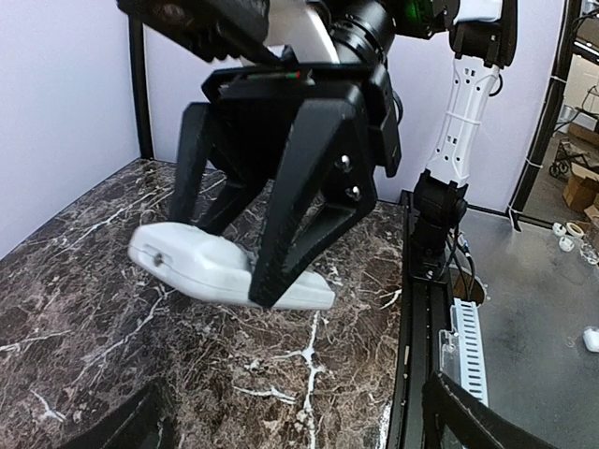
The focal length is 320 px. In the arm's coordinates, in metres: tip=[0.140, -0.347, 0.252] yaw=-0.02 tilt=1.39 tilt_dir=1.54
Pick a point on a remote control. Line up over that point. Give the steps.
Remote control: pixel (201, 269)
Where the gripper would land: below the image
Gap right in the image ≈ -0.033 m
Gap up in the image ≈ 0.025 m
Image right, in the arm's axes = (cos(yaw), sin(yaw)) = (cos(-0.02), sin(-0.02)) = (1.000, -0.020)
Image up, in the arm's axes = (-sin(yaw), cos(yaw)) = (0.020, 1.000)
Move = gap right × image right + gap up × image up = -0.033 × (1.000, -0.020) + 0.025 × (0.020, 1.000) = (-0.033, 0.026) m
New position = tip + move = (0.140, -0.347) + (-0.033, 0.026) = (0.107, -0.321) m
Length of the move = √((-0.033)² + 0.026²) = 0.042 m
Lined up before moving (within 0.02 m)? 0.042 ≥ 0.02, so no
